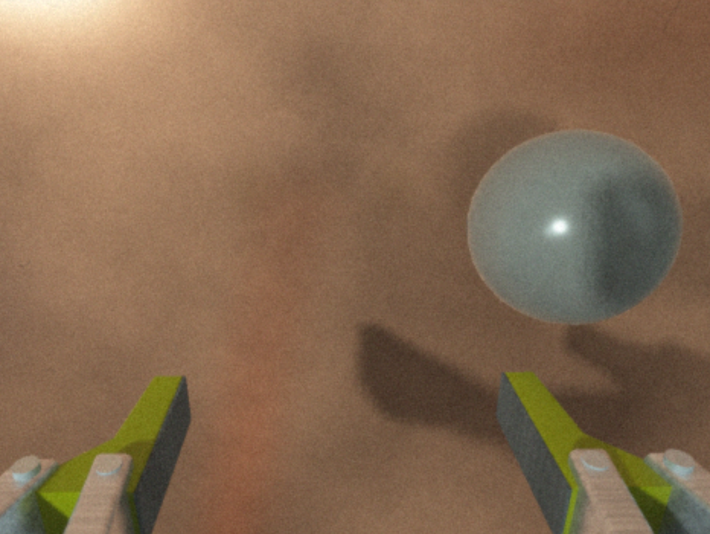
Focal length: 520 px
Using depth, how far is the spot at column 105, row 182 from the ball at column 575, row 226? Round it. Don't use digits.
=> seventeen centimetres
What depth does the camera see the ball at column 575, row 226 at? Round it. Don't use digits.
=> sixteen centimetres
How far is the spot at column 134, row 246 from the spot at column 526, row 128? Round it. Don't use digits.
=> sixteen centimetres
